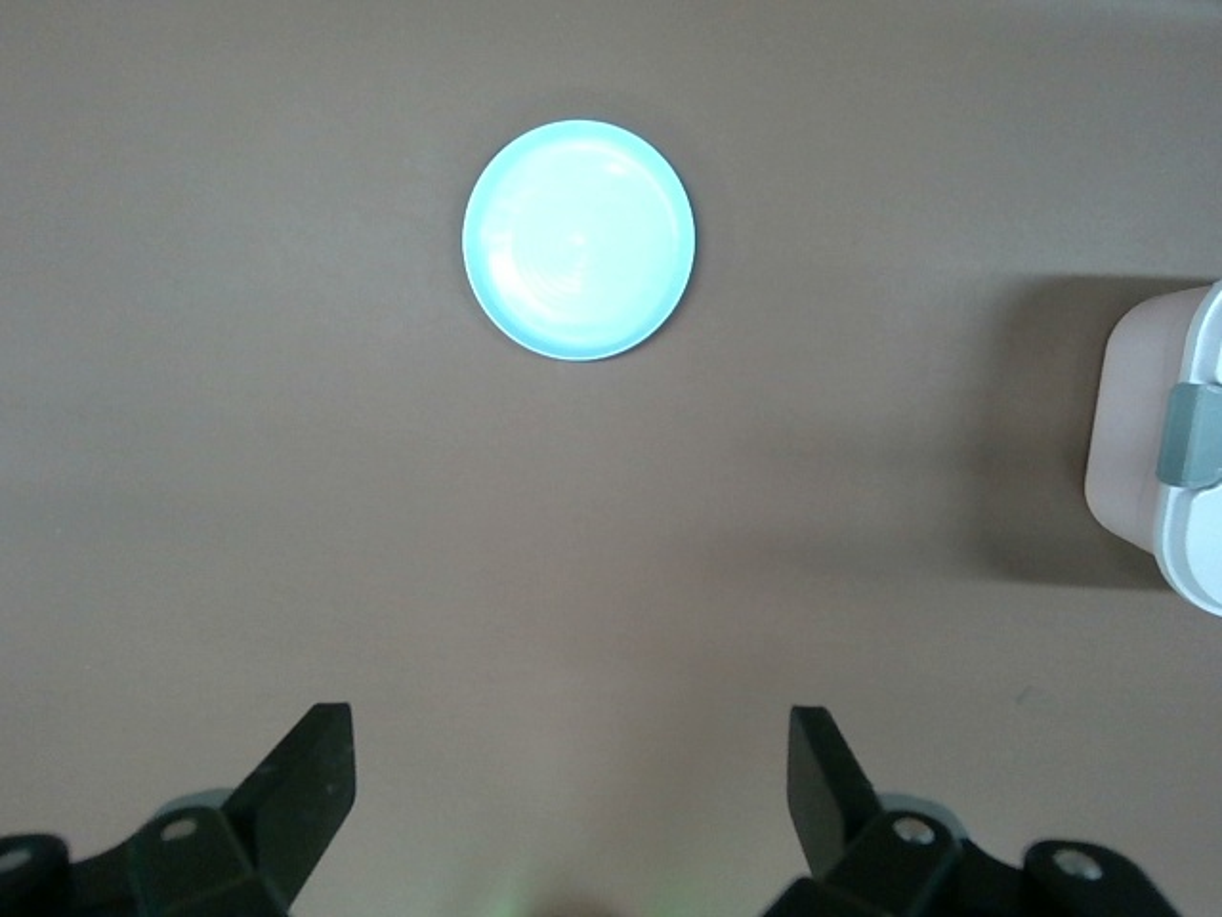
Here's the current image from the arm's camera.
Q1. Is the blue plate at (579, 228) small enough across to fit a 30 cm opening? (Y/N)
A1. Y

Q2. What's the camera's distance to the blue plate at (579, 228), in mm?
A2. 596 mm

